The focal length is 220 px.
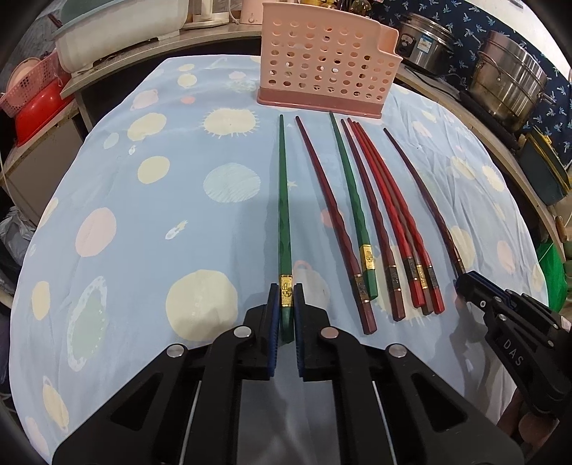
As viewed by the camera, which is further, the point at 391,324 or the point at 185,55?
the point at 185,55

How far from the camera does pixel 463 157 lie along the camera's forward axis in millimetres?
264

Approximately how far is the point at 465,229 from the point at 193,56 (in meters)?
0.577

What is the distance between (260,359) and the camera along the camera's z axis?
0.208 ft

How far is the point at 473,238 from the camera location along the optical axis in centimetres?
17.9

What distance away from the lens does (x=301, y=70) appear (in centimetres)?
21.6

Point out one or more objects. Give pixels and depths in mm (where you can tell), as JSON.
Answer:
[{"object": "blue spotted tablecloth", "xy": [150, 229], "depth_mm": 142}, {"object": "pink perforated holder", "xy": [325, 68], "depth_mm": 212}, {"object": "red bowl", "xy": [39, 111]}]

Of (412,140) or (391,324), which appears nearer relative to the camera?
(391,324)

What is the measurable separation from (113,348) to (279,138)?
232mm

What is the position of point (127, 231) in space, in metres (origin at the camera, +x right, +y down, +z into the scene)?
(-0.122, -0.001, 0.137)

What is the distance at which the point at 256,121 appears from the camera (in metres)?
0.226

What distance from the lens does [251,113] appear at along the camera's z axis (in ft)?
0.771

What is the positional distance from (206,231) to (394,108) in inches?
14.22

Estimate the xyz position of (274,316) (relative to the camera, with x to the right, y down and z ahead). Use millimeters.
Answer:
(-5, 35, 86)

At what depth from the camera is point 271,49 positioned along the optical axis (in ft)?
0.631

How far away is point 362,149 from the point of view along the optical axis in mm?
222

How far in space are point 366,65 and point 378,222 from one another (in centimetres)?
20.7

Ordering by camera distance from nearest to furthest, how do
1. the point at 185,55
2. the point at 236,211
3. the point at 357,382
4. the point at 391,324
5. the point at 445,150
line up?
the point at 357,382, the point at 391,324, the point at 236,211, the point at 445,150, the point at 185,55
